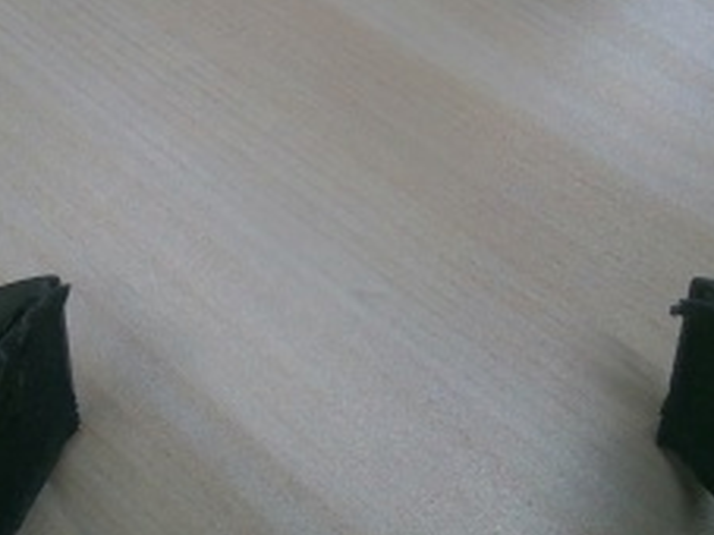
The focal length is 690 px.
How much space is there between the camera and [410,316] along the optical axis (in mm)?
110

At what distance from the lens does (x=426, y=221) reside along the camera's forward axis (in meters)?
0.118

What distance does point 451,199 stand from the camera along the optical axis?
120mm

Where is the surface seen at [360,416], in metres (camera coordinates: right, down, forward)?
(0.000, 0.022, 0.102)

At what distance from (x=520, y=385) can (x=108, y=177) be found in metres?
0.077

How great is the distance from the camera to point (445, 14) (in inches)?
5.55

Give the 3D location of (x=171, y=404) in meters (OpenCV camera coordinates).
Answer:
(-0.028, 0.020, 0.100)

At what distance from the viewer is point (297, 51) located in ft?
0.439

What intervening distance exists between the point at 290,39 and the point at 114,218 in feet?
0.168

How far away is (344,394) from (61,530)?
1.72 inches

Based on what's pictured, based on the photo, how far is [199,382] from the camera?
0.335ft

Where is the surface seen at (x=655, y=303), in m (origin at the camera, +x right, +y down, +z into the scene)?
(0.048, 0.006, 0.114)

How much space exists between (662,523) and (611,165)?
0.199 ft

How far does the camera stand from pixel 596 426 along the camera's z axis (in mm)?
104

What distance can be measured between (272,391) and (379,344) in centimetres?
1.8

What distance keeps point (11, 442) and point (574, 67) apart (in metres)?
0.118

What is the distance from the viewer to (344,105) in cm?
12.8

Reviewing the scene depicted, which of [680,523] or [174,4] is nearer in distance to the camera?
[680,523]

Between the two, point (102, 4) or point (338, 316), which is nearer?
point (338, 316)

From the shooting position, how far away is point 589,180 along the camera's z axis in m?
0.124

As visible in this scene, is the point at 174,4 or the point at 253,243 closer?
the point at 253,243
